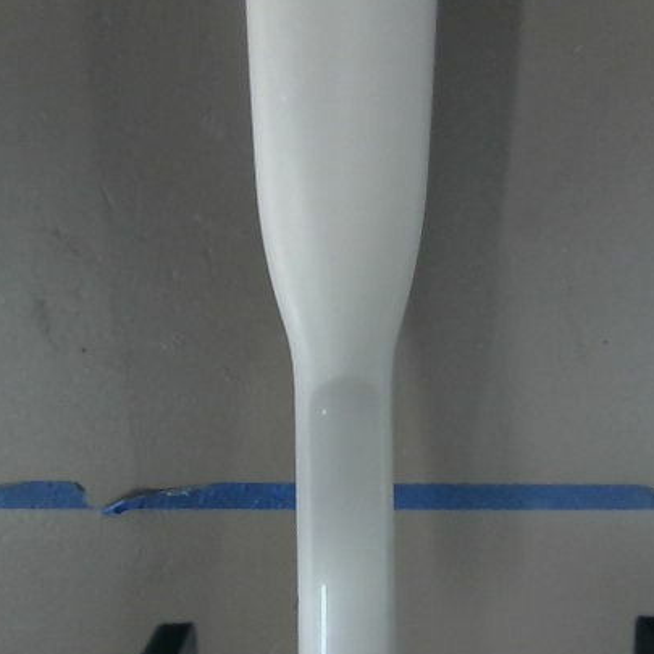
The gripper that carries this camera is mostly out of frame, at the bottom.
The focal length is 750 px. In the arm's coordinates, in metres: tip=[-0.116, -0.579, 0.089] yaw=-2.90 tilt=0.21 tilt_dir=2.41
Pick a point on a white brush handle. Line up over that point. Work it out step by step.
White brush handle: pixel (341, 49)
Going straight down, the gripper lands at: (397, 590)
Error right in the picture ≈ -0.009 m
Error up in the picture ≈ 0.121 m
Picture right, in the arm's axes = (cos(yaw), sin(yaw)) = (cos(-2.90), sin(-2.90)) = (-0.971, -0.239)
Picture up, in the arm's axes = (-sin(yaw), cos(yaw)) = (0.239, -0.971)
Move = error right · picture right + error up · picture up = -0.009 · (-0.971, -0.239) + 0.121 · (0.239, -0.971) = (0.038, -0.115) m
New position = tip + move = (-0.116, -0.579) + (0.038, -0.115) = (-0.078, -0.694) m
Distance to move = √(0.038² + (-0.115)²) = 0.121 m
Lined up before moving (within 0.02 m)? 0.121 ≥ 0.02, so no
